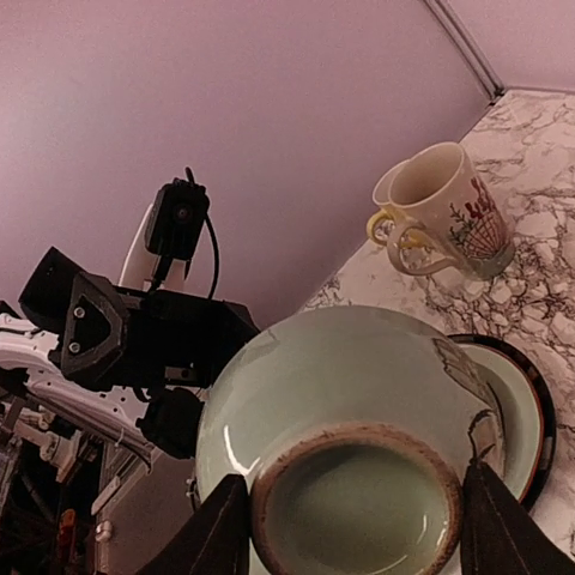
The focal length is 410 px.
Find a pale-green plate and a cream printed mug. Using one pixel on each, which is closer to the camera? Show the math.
Pale-green plate: pixel (514, 419), depth ≈ 29.9 cm
Cream printed mug: pixel (448, 217), depth ≈ 38.0 cm
Comparison: 29.9 < 38.0
Answer: pale-green plate
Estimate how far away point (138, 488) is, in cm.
71.0
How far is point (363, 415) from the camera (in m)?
0.093
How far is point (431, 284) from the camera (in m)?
0.507
